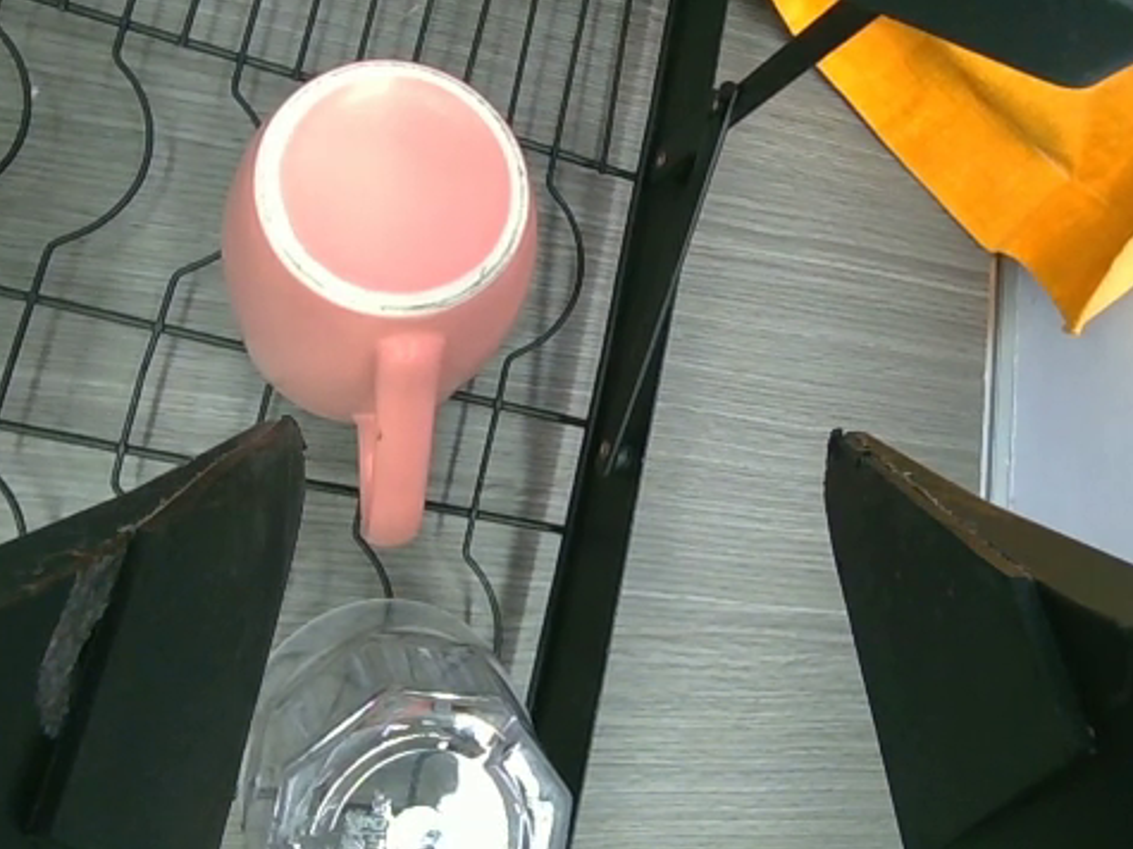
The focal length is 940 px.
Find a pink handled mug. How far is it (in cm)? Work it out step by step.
Position in the image: (380, 220)
Edge pixels: (226, 225), (495, 347)
Apparent size = sqrt((495 - 226)**2 + (347 - 225)**2) = 295 px
Real size ~ 6.6 cm
Depth = focal length * real size / apparent size = 940 * 6.6 / 295 = 21.0 cm
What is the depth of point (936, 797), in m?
0.10
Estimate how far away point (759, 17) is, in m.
0.37
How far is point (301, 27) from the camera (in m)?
0.32
